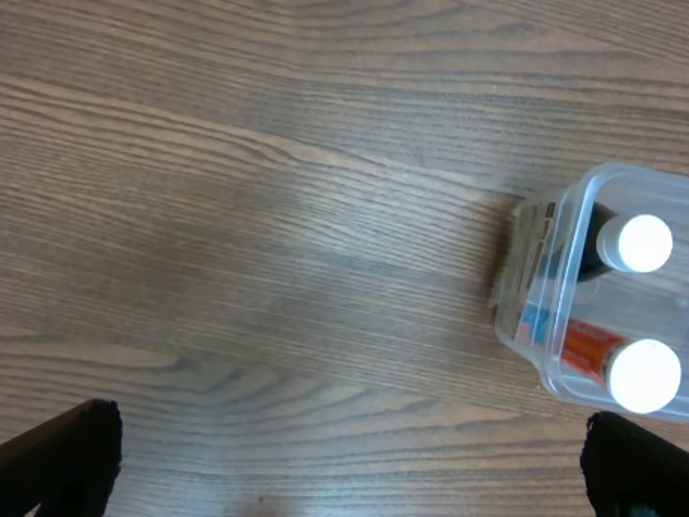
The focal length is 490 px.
Distance of the white round cap located at (641, 377) from the lens?
1) 849 mm 2) 112 mm 3) 432 mm 4) 219 mm
Answer: 4) 219 mm
Left or right of the claw is the container located at (674, 305)?
1) right 2) left
Answer: 1) right
How far in the gripper's pointing direction does the container located at (674, 305) lie beyond the fingertips?
1) 1162 mm 2) 249 mm 3) 696 mm 4) 416 mm
Answer: 2) 249 mm
how far left-right is the white round cap located at (641, 377) relative to the hand
1) 134 mm left 2) 134 mm right
Answer: 2) 134 mm right
